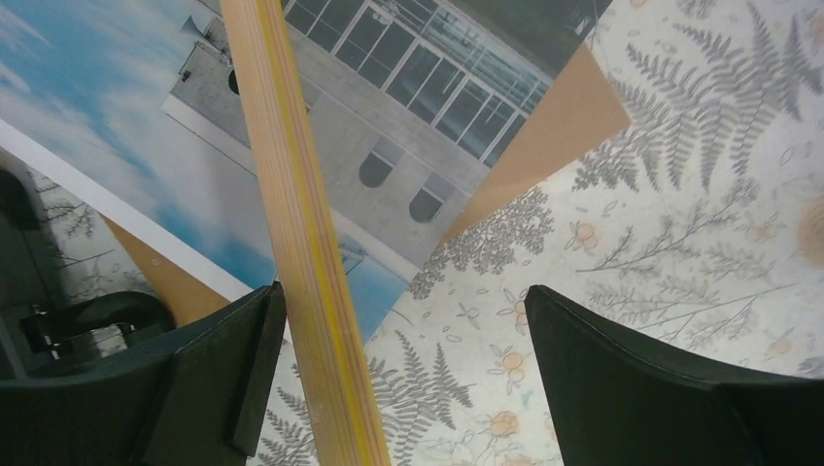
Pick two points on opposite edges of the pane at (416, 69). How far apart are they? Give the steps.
Physical span ≈ 3.3 cm
Edges: (395, 99), (429, 52)
Span in pixels = √((429 - 395)² + (99 - 52)²) = 58 px
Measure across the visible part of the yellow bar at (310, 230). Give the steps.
Physical span ≈ 2.2 cm
Edges: (272, 240), (332, 226)
Span in pixels = √((332 - 272)² + (240 - 226)²) = 62 px
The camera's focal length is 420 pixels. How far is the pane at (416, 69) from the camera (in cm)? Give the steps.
Depth = focal length · physical span / span in pixels = 420 · 3.3 / 58 = 23.9 cm
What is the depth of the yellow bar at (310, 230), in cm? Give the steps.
Depth = focal length · physical span / span in pixels = 420 · 2.2 / 62 = 14.9 cm
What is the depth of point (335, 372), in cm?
13.6
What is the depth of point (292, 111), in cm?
14.4
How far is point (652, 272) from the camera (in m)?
0.26
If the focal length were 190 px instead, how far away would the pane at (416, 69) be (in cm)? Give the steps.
Depth = focal length · physical span / span in pixels = 190 · 3.3 / 58 = 10.8 cm
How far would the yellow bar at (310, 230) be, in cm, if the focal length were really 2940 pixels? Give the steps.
Depth = focal length · physical span / span in pixels = 2940 · 2.2 / 62 = 104.3 cm
